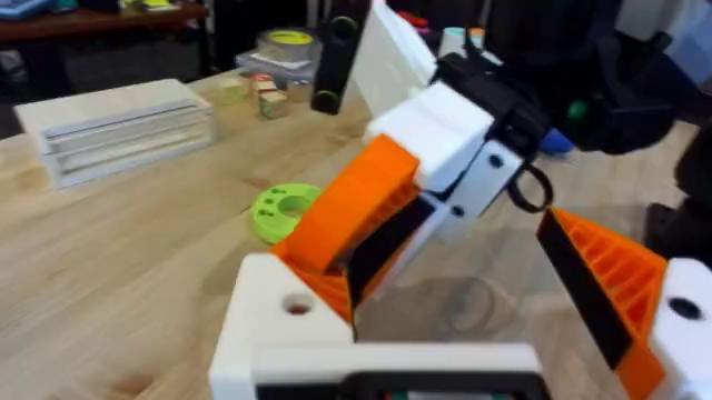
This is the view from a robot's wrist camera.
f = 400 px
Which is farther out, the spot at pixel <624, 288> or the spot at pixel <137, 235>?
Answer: The spot at pixel <137, 235> sits farther back.
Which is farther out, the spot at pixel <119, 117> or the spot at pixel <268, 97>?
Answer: The spot at pixel <268, 97> sits farther back.
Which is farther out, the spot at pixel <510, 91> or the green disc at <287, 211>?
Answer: The green disc at <287, 211> sits farther back.
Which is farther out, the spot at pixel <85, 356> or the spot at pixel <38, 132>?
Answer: The spot at pixel <38, 132> sits farther back.
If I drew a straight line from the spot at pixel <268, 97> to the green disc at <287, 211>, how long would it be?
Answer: Roughly 24.0cm.
